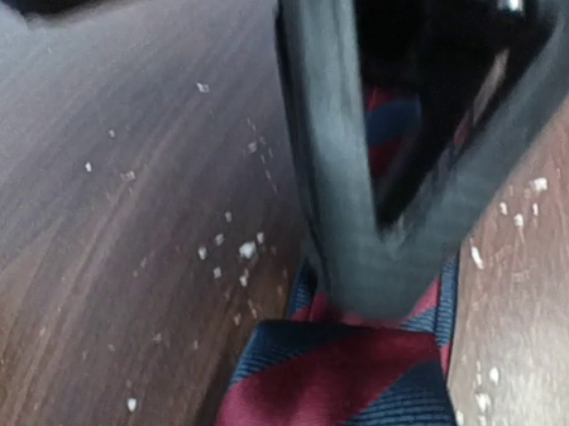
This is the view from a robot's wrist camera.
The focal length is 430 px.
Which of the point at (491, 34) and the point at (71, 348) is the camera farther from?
the point at (71, 348)
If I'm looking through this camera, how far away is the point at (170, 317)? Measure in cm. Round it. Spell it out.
thirteen centimetres
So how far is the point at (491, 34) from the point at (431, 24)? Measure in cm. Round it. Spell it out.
one centimetre
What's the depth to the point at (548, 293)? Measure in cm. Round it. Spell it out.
twelve centimetres
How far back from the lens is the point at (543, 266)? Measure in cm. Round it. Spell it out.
twelve centimetres
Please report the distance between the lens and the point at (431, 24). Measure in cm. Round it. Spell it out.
seven centimetres
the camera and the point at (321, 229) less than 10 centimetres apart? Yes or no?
yes
